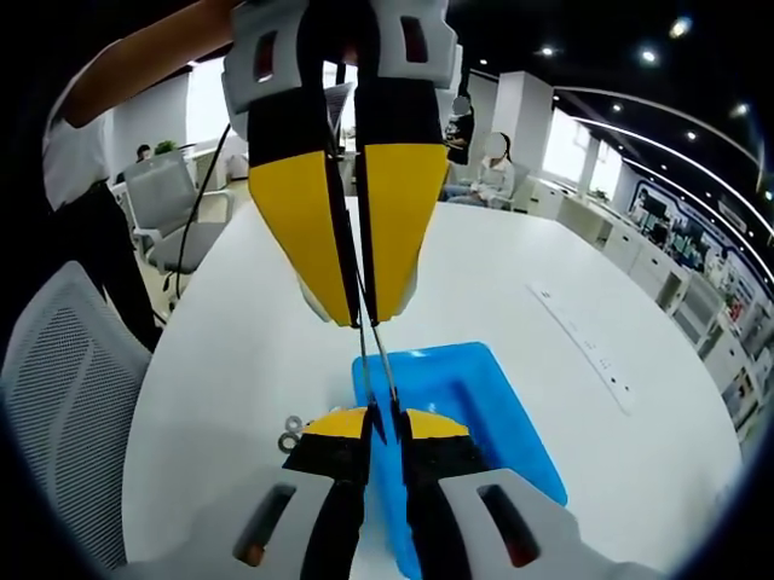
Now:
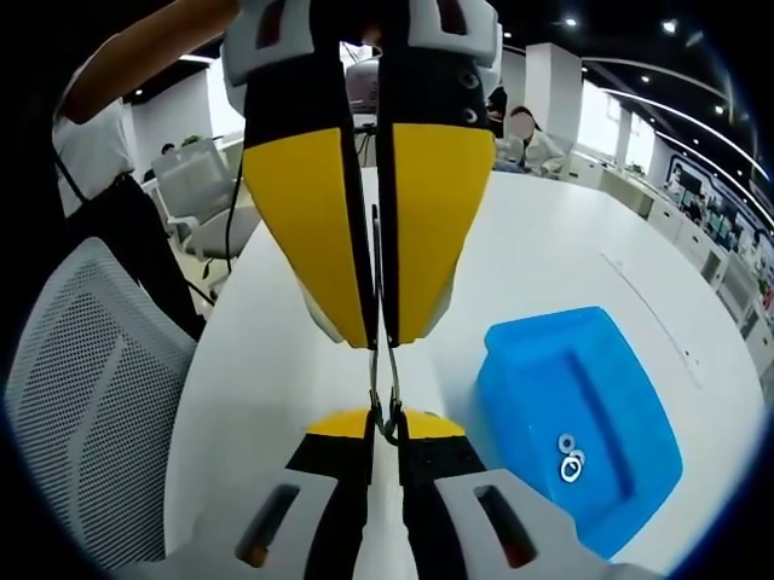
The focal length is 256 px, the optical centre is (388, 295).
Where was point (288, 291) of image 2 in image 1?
[224, 317]
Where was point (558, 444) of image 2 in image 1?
hidden
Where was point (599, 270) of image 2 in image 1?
[517, 301]
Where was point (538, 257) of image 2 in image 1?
[451, 291]
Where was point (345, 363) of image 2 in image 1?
[258, 378]
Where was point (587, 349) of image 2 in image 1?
[471, 379]
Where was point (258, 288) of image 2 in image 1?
[201, 311]
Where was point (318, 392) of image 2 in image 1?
[236, 399]
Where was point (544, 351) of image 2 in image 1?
[424, 379]
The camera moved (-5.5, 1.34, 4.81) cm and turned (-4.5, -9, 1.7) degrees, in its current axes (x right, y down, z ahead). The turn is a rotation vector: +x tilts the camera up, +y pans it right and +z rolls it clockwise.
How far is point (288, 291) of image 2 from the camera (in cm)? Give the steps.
Match in image 1: (224, 317)
Lens distortion: too large to triangulate
Depth: about 25.4 cm
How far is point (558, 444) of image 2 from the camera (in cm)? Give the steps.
Match in image 1: hidden, so can't triangulate
Depth: about 12.8 cm
